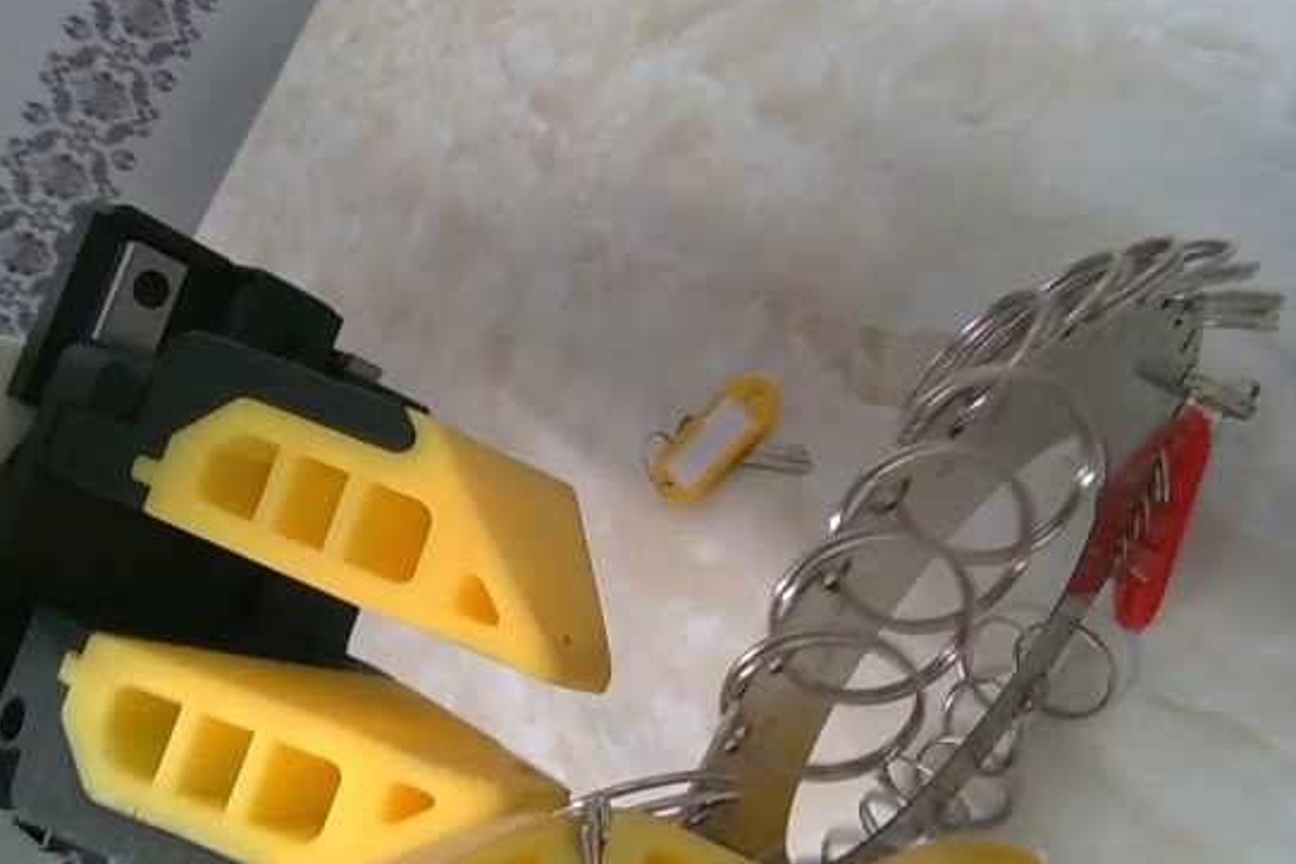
If the red-tagged key at (x=1151, y=559) shifted slightly left in the frame, would the horizontal distance between the red-tagged key at (x=1151, y=559) and the yellow-tagged key at (x=738, y=418) shrink? Answer: yes
If a zoomed-in crop is centered on the yellow-tagged key at (x=738, y=418) and I want it on the red-tagged key at (x=1151, y=559) instead, which way do I slide the crop, left or right? Answer: right
If a waterline drawn on the image rose steadily from its bottom edge, which of the yellow-tagged key at (x=738, y=418) or the red-tagged key at (x=1151, y=559) would it reach last? Answer: the yellow-tagged key
Starting a slow upward pan at the bottom of the picture, which would a viewer see before the other: the yellow-tagged key at (x=738, y=418) or the red-tagged key at (x=1151, y=559)? Answer: the red-tagged key
If the camera's view of one object were obstructed by the other after lining them up, which would be doing the obstructing, the red-tagged key at (x=1151, y=559) or the yellow-tagged key at (x=738, y=418)? Answer: the red-tagged key
